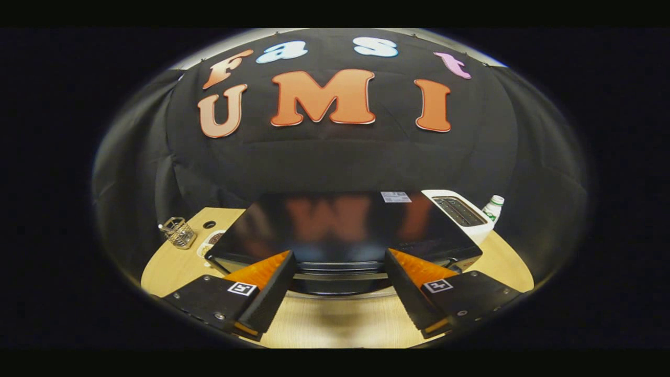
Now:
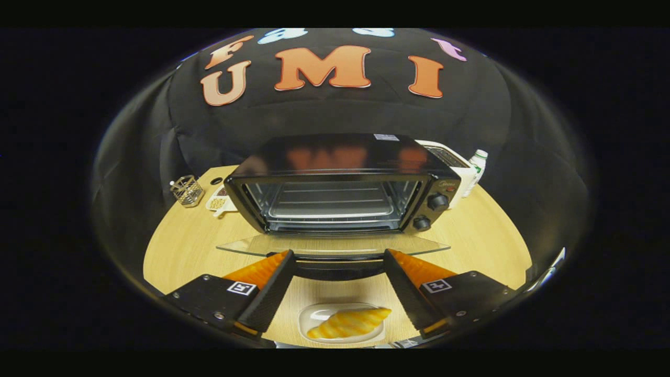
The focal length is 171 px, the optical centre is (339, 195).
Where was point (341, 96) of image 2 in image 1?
[343, 135]
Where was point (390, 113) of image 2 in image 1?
[396, 154]
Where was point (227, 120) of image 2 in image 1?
[223, 156]
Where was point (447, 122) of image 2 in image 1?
[455, 159]
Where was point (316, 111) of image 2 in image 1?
[317, 152]
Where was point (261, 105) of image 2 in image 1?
[258, 143]
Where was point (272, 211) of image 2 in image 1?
hidden
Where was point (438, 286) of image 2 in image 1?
on the gripper
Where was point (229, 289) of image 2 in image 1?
on the gripper
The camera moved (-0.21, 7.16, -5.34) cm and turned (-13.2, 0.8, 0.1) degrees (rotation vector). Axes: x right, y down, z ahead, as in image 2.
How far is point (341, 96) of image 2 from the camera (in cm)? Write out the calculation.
In image 1: (343, 135)
Lens distortion: too large to triangulate
Depth ≈ 58.5 cm
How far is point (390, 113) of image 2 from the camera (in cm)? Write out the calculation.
In image 1: (396, 154)
Lens distortion: too large to triangulate
Depth ≈ 63.8 cm
